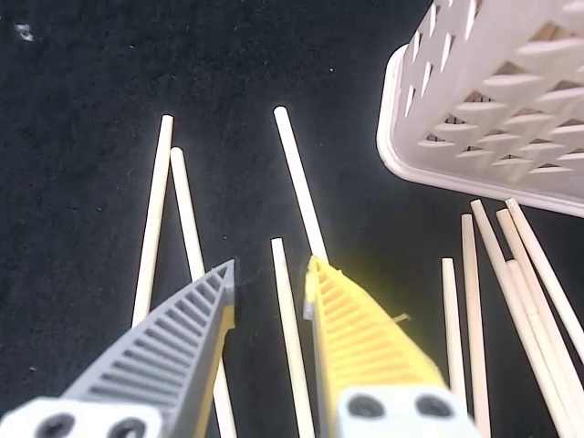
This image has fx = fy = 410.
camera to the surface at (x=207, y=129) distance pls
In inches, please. Close to 7.3in.
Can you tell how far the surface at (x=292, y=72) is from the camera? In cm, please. Looks like 19.6cm.
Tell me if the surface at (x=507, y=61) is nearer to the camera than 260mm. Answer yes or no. yes
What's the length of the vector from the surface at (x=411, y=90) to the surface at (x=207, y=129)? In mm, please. Looks like 88mm.
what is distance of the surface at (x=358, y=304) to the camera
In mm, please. I'd estimate 113mm.
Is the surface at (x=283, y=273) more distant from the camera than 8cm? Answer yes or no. yes
